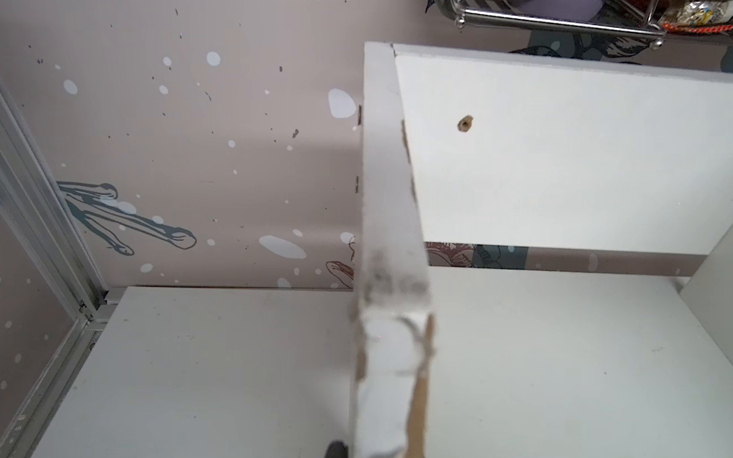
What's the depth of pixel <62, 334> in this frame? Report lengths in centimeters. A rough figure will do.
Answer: 50 cm
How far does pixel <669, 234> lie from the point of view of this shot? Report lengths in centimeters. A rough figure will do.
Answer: 18 cm
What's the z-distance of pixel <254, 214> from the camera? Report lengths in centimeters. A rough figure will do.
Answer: 49 cm
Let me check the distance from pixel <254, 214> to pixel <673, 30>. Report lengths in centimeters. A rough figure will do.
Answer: 44 cm
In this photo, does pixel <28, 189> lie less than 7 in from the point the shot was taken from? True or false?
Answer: false
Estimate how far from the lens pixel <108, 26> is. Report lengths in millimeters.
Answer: 369 mm
